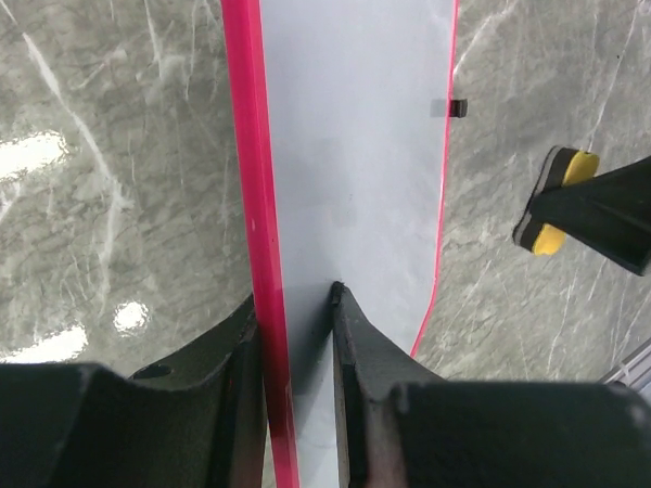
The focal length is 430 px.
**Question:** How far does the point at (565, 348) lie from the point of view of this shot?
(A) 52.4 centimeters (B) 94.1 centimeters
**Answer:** (A)

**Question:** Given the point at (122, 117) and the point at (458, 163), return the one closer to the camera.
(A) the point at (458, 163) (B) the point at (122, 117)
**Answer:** (B)

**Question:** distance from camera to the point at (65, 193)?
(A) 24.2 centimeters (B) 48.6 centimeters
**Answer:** (A)

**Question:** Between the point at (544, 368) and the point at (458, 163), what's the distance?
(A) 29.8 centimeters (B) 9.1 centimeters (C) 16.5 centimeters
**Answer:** (A)

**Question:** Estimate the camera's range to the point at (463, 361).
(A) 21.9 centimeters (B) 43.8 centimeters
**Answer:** (B)

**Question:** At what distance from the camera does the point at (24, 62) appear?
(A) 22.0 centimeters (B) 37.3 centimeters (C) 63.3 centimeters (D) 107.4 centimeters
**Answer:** (A)

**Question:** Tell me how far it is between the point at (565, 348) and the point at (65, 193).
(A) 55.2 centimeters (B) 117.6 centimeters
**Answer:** (A)

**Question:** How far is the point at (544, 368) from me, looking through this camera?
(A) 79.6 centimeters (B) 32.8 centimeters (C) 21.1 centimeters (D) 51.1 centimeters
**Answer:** (D)

